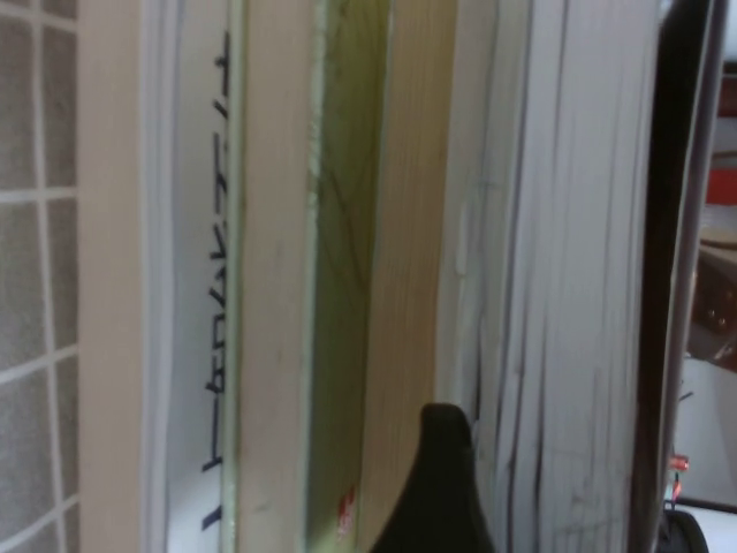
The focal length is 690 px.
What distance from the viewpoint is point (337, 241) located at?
15.6 cm

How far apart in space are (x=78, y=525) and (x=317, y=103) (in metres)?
0.12

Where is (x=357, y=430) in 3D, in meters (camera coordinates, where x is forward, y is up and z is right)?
(0.176, -0.037, -0.002)

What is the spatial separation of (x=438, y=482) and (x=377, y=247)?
0.09m

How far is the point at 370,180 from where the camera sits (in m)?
0.17

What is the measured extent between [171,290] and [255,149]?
35 millimetres

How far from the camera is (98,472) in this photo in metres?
0.16

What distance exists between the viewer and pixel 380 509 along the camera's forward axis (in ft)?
0.59

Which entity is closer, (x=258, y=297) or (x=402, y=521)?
(x=402, y=521)

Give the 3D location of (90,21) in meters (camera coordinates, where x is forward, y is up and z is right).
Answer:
(0.148, 0.056, -0.058)

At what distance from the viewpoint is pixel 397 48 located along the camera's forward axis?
162 mm

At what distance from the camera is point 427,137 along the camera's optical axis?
0.16 metres

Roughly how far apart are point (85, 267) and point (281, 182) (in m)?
0.05

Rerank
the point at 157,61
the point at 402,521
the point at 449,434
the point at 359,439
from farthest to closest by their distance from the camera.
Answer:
the point at 359,439, the point at 157,61, the point at 449,434, the point at 402,521

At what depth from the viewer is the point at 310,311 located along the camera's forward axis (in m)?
0.15

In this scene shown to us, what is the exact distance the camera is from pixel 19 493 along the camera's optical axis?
156 millimetres

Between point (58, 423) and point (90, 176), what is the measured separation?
58 mm

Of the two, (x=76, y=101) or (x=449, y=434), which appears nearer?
(x=449, y=434)

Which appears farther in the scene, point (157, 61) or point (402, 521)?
point (157, 61)

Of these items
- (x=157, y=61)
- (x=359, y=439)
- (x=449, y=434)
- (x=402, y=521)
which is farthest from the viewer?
(x=359, y=439)

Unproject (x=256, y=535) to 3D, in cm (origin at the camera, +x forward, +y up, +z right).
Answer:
(15.9, -5.7, -2.4)

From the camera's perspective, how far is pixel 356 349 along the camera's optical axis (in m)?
0.17

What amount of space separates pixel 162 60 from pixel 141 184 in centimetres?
2.5
